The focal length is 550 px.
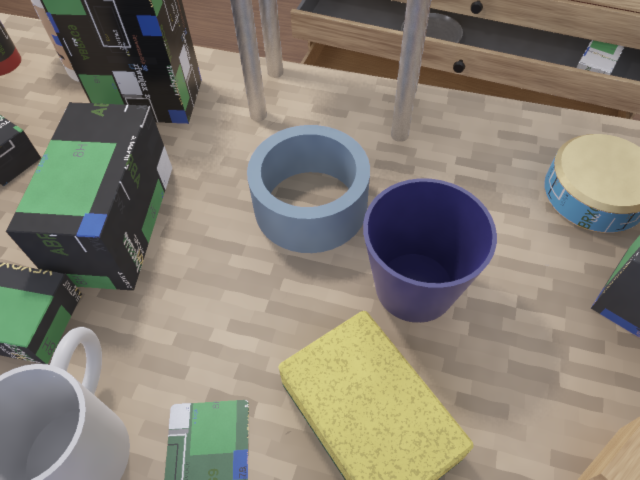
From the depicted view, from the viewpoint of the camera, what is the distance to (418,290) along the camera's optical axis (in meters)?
0.35

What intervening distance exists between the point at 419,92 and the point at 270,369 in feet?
1.04

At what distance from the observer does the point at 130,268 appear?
1.383 ft

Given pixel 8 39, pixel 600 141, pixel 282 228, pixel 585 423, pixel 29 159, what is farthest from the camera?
pixel 8 39

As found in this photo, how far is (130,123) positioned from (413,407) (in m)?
0.30

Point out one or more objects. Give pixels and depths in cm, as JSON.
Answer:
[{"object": "box", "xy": [95, 196], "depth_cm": 38.8}]

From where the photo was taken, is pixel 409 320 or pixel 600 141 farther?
pixel 600 141

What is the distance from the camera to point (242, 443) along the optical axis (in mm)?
365

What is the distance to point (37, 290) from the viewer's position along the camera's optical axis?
396mm

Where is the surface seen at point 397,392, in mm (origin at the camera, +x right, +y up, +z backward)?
(49, -97, -347)

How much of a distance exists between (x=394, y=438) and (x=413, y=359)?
2.98 inches

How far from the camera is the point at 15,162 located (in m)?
0.49

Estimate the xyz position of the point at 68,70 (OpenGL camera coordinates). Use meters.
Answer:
(-0.259, 0.175, -0.564)

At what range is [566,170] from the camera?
445 millimetres

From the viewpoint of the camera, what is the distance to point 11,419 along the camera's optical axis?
0.34 metres

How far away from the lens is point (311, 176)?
0.49 m

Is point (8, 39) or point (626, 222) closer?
point (626, 222)

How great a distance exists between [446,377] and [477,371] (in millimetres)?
23
